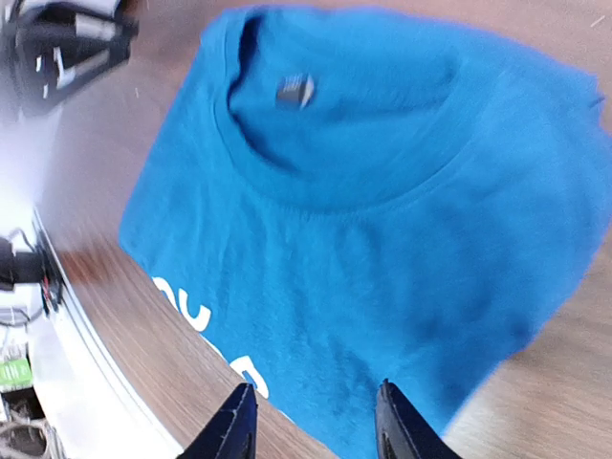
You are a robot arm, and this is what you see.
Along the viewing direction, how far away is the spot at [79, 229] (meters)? 0.38 m.
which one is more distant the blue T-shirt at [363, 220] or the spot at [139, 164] The spot at [139, 164].
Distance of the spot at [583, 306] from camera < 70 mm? No.
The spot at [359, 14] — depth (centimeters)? 15 cm.
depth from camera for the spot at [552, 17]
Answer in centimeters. 11 cm.
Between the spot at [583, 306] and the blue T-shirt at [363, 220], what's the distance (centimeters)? 11 cm.
